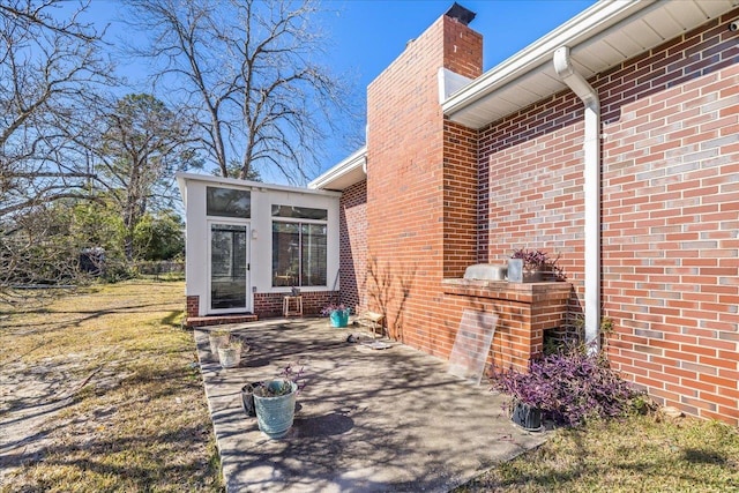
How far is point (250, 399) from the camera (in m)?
3.143
